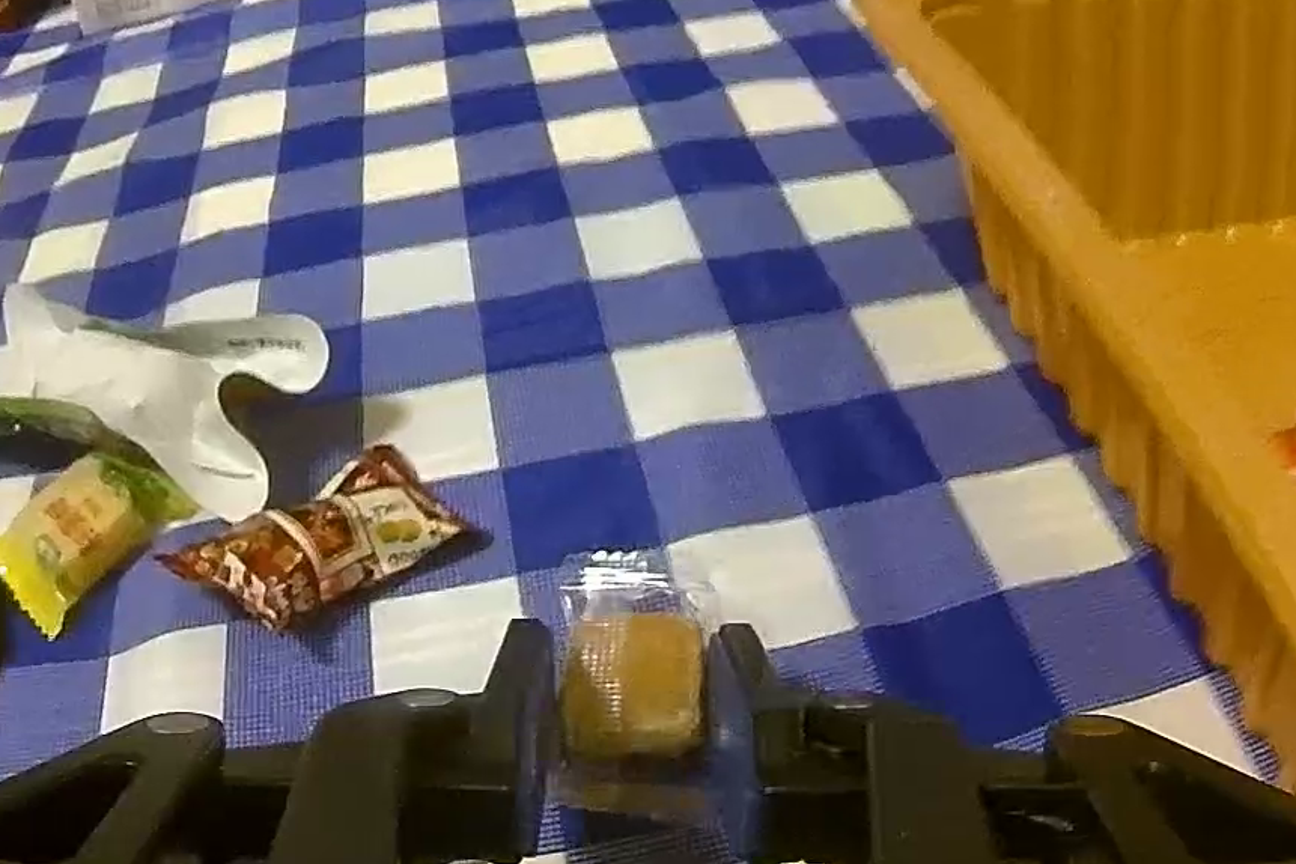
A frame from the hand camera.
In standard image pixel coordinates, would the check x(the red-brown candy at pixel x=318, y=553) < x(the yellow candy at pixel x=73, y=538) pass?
no

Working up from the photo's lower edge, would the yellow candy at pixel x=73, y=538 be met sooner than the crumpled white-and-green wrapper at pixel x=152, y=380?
yes

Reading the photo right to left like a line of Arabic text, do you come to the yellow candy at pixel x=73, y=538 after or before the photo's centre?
after

